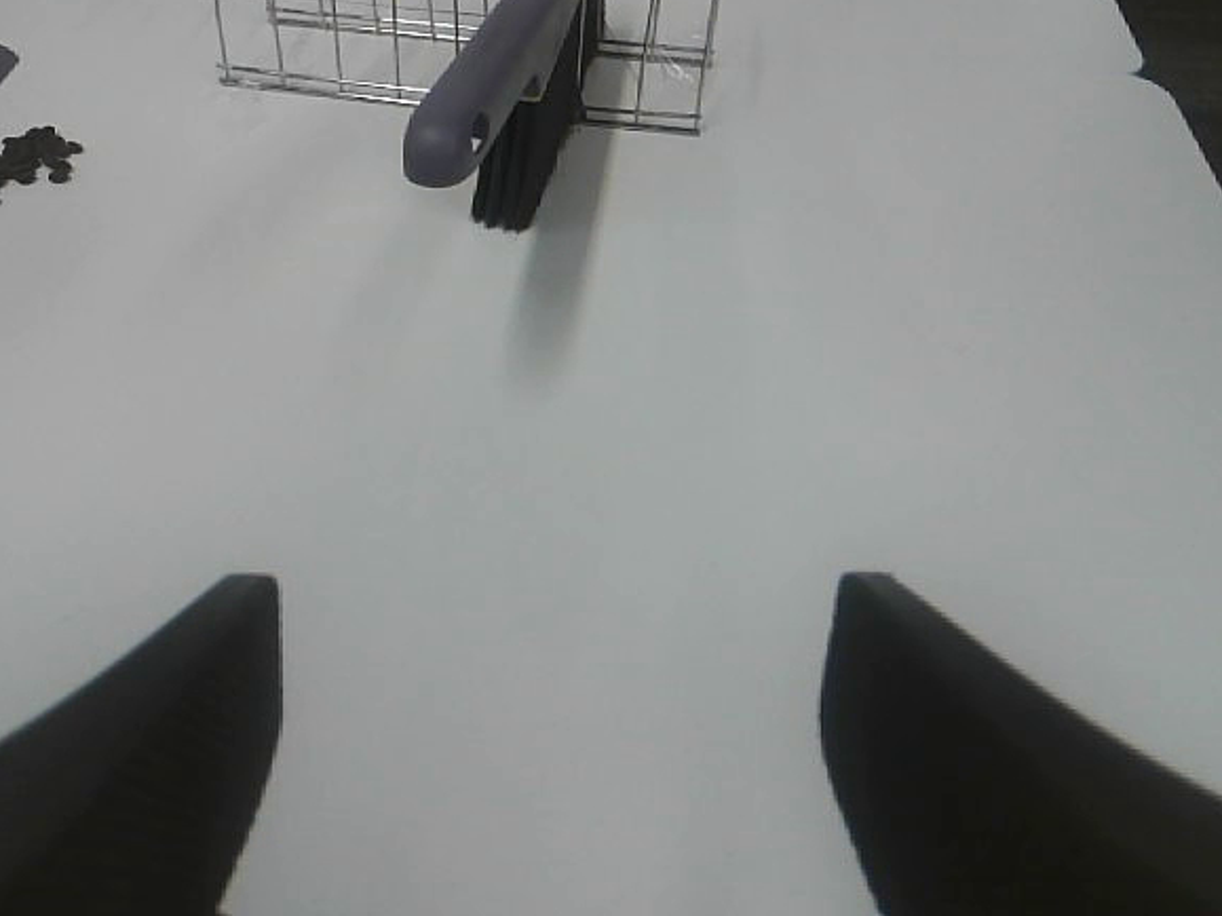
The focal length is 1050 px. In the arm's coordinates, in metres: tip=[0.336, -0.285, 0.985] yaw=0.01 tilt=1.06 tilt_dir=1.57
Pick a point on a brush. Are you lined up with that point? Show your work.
Brush: at (501, 62)
Going straight down, the gripper lands: below the image
Gap right in the image ≈ -0.013 m
Gap up in the image ≈ 0.333 m
Image right, in the arm's axes = (cos(yaw), sin(yaw)) = (cos(0.01), sin(0.01)) = (1.000, 0.010)
Image up, in the arm's axes = (-sin(yaw), cos(yaw)) = (-0.010, 1.000)
Move = gap right · image right + gap up · image up = -0.013 · (1.000, 0.010) + 0.333 · (-0.010, 1.000) = (-0.016, 0.333) m
Target = tip + move = (0.336, -0.285) + (-0.016, 0.333) = (0.320, 0.048) m
Distance to move = √((-0.016)² + 0.333²) = 0.333 m
Lined up (within 0.02 m)? 0.333 ≥ 0.02, so no
